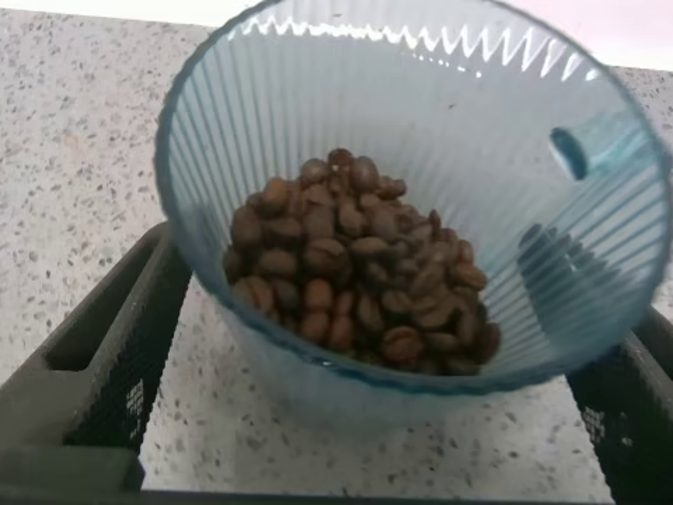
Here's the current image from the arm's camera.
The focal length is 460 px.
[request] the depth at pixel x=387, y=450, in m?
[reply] 0.154 m.
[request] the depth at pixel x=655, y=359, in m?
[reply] 0.084 m.
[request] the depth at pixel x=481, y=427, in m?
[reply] 0.161 m.
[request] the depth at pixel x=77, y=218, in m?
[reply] 0.185 m.
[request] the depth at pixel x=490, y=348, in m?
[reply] 0.114 m.
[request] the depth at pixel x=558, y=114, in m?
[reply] 0.115 m.
